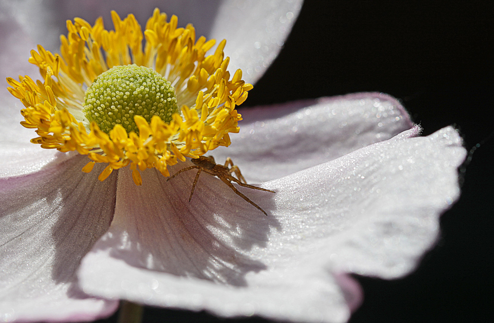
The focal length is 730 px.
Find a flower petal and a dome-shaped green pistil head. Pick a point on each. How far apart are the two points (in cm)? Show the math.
Flower petal: at (310, 133), depth ≈ 6.8 cm
Dome-shaped green pistil head: at (128, 98), depth ≈ 5.9 cm
Difference in the image plane ≈ 1.6 cm
Depth difference = 6.8 - 5.9 = 0.9 cm
Total distance = √(difference in the image plane² + depth difference²) = √(1.6² + 0.9²) = 1.8 cm
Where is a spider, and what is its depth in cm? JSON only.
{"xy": [221, 175], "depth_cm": 5.9}
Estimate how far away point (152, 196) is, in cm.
5.8
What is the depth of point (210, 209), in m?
0.06
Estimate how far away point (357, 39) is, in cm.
7.9
